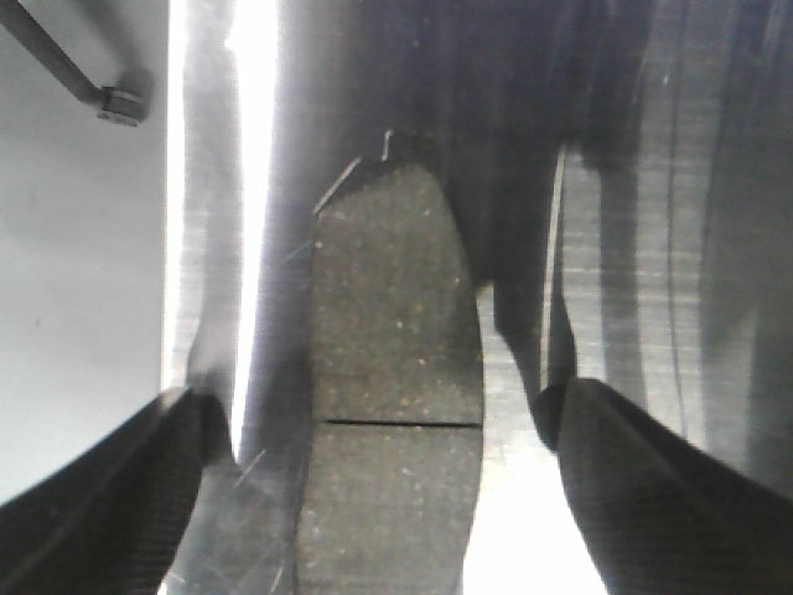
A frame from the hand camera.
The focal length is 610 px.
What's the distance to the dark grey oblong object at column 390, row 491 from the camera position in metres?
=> The dark grey oblong object at column 390, row 491 lies at roughly 0.122 metres from the camera.
